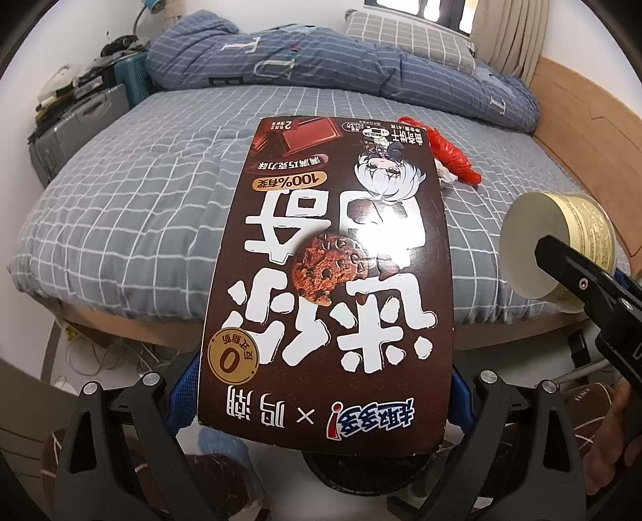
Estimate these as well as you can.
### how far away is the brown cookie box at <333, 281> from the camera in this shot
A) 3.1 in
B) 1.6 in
A

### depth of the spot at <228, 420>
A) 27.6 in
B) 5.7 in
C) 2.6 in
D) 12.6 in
C

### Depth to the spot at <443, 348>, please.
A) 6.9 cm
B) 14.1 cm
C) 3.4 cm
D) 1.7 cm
A

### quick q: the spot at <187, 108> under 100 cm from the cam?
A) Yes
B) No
A

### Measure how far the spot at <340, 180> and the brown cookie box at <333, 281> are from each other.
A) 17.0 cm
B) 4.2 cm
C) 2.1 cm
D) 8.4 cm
B

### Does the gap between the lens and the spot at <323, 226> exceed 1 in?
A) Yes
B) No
A

